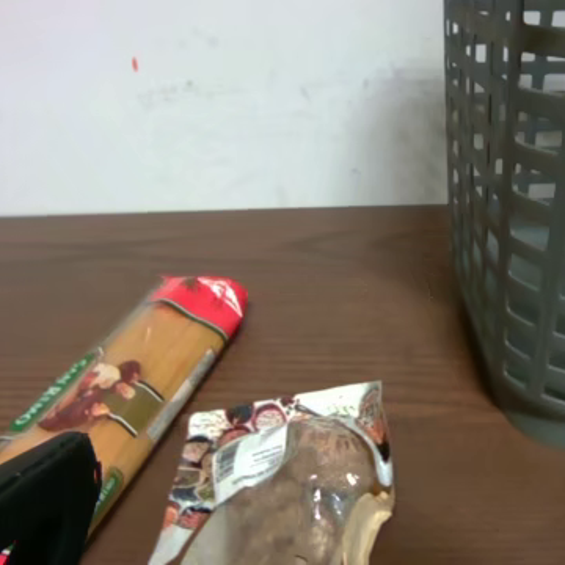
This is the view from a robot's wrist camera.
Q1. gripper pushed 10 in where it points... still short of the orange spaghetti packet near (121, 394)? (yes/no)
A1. No.

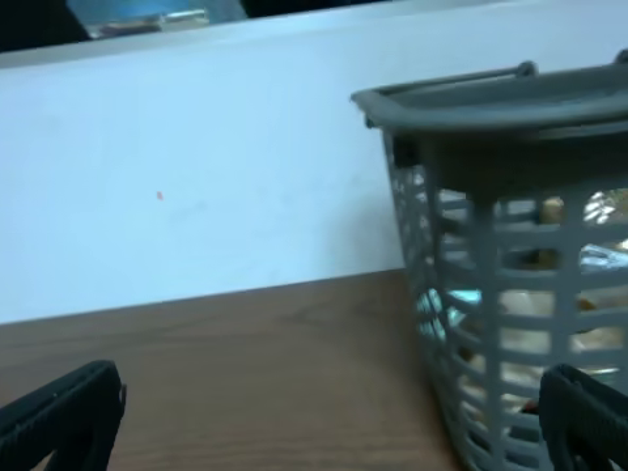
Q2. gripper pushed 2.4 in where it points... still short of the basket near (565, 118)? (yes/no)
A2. Yes.

